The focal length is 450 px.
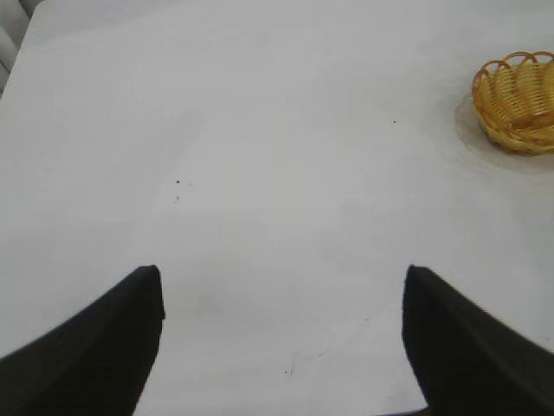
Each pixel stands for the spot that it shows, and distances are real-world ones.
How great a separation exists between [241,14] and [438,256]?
401 mm

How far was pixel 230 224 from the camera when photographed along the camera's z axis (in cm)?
40.2

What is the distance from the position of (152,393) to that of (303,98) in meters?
0.323

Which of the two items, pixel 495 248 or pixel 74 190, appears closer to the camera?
pixel 495 248

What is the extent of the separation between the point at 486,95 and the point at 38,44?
20.63 inches

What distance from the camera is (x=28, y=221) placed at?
41.0 cm

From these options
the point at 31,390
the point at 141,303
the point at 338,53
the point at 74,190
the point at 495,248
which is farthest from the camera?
the point at 338,53

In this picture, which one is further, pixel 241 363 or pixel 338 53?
pixel 338 53

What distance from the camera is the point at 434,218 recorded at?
0.398m

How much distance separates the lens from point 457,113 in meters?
0.472

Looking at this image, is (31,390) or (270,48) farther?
(270,48)

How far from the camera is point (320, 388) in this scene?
1.051ft

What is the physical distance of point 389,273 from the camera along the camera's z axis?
0.370m

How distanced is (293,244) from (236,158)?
114 mm

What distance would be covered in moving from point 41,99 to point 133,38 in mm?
136

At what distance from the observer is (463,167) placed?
430 mm

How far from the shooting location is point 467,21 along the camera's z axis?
566 mm

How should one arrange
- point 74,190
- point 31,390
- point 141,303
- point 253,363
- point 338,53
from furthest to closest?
point 338,53, point 74,190, point 253,363, point 141,303, point 31,390

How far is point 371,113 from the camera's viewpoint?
1.562 feet

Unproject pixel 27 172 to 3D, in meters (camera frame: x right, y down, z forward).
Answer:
(-0.252, -0.024, 0.444)

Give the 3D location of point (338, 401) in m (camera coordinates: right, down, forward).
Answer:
(0.039, 0.144, 0.315)

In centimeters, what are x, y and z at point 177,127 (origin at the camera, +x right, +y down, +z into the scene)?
(-11.0, -7.2, 47.2)

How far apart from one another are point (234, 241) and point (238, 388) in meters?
0.121
